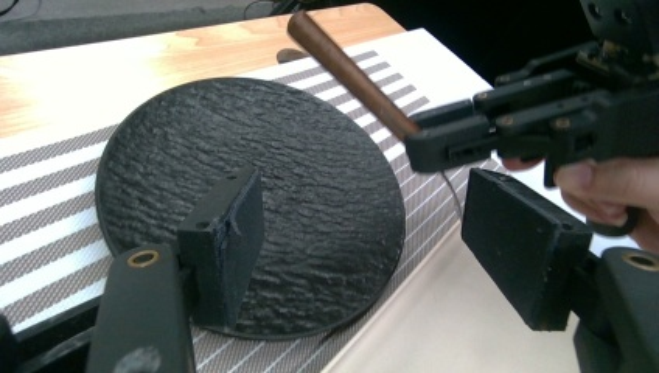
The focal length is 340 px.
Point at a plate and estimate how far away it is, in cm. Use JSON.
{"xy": [296, 156], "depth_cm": 27.3}
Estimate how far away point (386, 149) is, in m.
0.334
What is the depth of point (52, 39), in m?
1.141
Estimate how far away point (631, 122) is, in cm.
14.1
